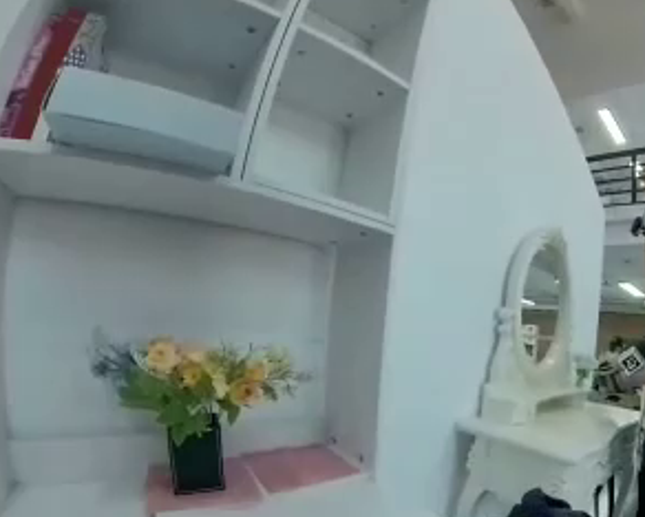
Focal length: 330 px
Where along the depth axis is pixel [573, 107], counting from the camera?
174.6 inches.

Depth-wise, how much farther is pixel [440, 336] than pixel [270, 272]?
7.8 inches.

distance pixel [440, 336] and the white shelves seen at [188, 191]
31.0 inches.

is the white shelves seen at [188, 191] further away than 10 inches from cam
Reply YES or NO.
YES.

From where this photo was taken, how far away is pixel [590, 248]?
64.8 inches.

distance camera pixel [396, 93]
29.0 inches.

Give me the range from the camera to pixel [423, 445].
36.0 inches.

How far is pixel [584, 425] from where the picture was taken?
34.0 inches.

